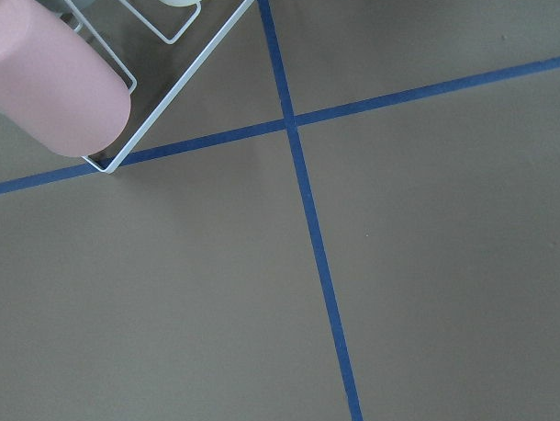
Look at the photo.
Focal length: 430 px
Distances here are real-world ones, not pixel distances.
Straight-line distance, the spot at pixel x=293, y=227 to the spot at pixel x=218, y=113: 12.6 cm.
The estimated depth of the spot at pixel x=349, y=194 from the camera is 39.2 cm.
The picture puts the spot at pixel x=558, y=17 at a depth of 39.3 cm.
